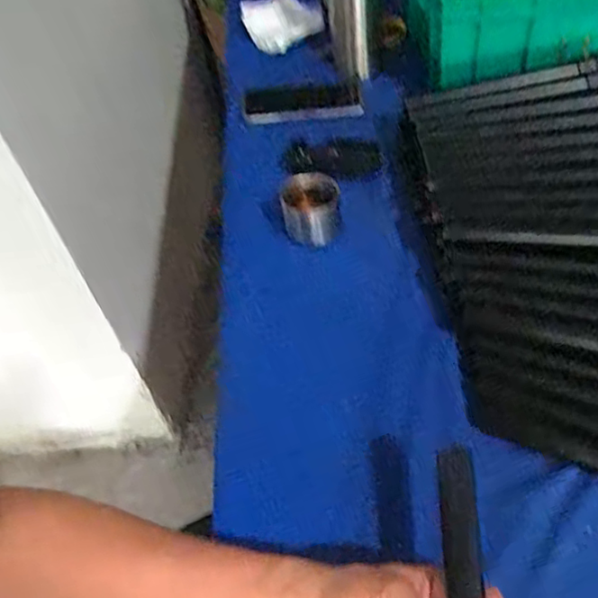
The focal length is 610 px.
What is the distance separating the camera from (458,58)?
813mm

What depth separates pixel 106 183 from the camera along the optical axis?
3.825 feet

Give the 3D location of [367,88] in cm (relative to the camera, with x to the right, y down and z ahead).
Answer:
(10.2, -27.6, 90.3)

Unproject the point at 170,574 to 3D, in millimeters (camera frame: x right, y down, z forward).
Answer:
(-83, 179, 388)

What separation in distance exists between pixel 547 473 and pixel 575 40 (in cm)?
60.1

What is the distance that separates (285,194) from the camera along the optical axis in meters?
0.688

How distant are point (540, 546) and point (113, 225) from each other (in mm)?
999

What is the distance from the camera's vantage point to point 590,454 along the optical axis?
1.523ft

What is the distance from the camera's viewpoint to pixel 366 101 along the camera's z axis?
884 mm

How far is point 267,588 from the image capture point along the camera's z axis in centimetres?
38.1

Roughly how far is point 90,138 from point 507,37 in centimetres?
61.5

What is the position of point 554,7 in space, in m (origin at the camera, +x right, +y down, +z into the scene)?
(0.313, -0.344, 0.777)

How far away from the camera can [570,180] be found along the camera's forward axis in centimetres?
61.9

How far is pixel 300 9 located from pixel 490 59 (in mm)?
333

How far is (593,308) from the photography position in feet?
1.735

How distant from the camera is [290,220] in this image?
2.277 feet

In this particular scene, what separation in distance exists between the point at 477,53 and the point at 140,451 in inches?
38.69

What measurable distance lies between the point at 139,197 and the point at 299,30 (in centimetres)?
39.9
